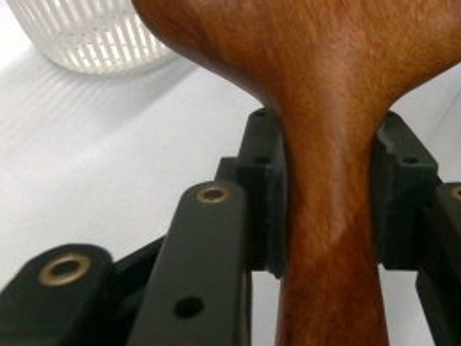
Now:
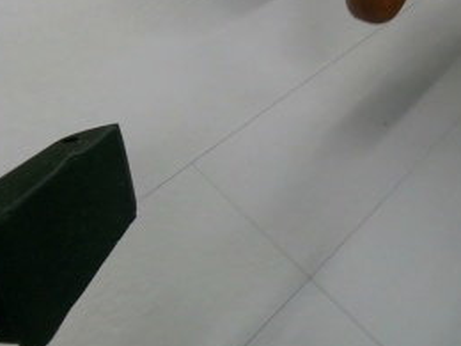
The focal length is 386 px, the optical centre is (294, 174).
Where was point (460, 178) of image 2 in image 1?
hidden
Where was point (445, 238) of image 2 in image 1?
out of view
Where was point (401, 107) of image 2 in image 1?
hidden
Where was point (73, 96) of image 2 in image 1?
out of view
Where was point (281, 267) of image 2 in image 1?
out of view
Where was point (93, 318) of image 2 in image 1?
out of view
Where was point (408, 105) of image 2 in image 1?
hidden
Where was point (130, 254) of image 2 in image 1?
out of view
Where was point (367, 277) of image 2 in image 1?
out of view
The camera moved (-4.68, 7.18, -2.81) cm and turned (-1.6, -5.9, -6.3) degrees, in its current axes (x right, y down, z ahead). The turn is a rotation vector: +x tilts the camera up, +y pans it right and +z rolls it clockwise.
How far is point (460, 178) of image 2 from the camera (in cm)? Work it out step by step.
Same point in image 1: hidden, so can't triangulate
Depth ~ 23.3 cm
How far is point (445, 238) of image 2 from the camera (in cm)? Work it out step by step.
Same point in image 1: out of view, so can't triangulate
Depth ~ 21.1 cm
